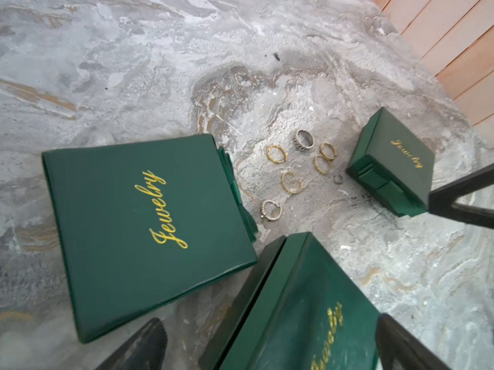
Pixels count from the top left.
so is the small green box at [392, 161] left of the tool tip or what
1) No
2) Yes
1)
Given the gripper's current pointing direction, how far ahead of the fingertips is the small green box at [392, 161]?
1) 24 centimetres
2) 14 centimetres
2)
